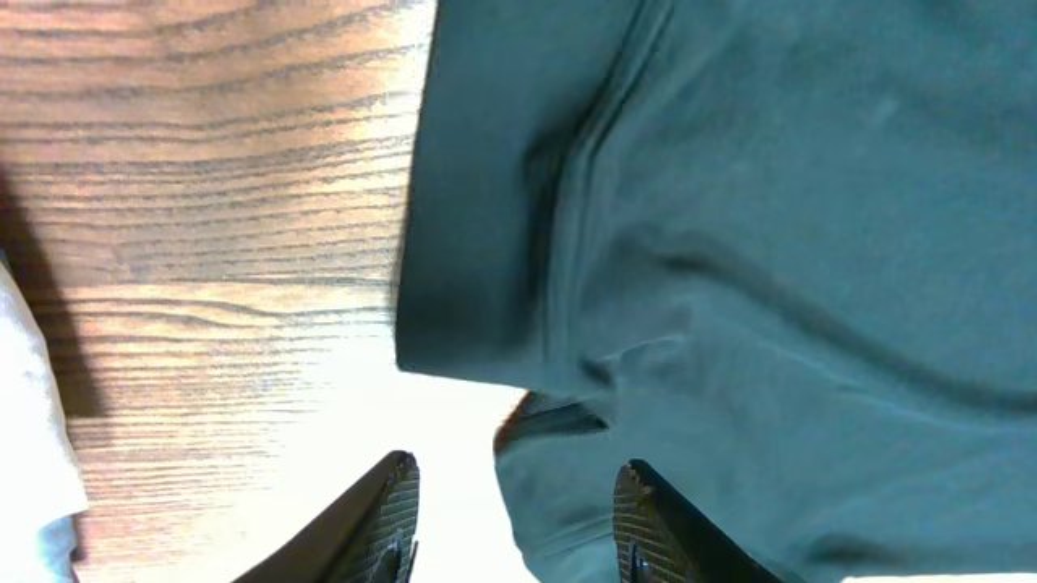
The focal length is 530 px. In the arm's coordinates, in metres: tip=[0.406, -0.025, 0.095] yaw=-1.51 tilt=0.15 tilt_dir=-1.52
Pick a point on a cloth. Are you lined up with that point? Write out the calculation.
Cloth: pixel (721, 224)
Going straight down, the gripper lands at: (475, 260)
Offset right in the picture ~ 0.091 m
Offset up in the picture ~ 0.010 m
Picture right, in the arm's axes = (cos(yaw), sin(yaw)) = (cos(-1.51), sin(-1.51)) = (0.061, -0.998)
Picture up, in the arm's axes = (-sin(yaw), cos(yaw)) = (0.998, 0.061)
Move = offset right * picture right + offset up * picture up = 0.091 * (0.061, -0.998) + 0.010 * (0.998, 0.061) = (0.016, -0.090) m
Goal = tip + move = (0.406, -0.025) + (0.016, -0.090) = (0.422, -0.115) m
Distance to move = sqrt(0.016**2 + (-0.090)**2) = 0.091 m
Lined up (within 0.02 m)? 0.091 >= 0.02, so no
